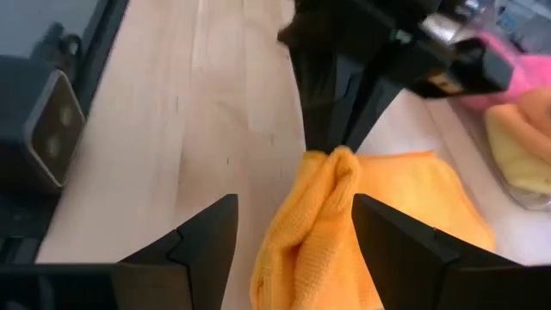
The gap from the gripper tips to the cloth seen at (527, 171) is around 31 centimeters.
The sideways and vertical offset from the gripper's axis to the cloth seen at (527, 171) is 25 centimeters to the right and 6 centimeters down.
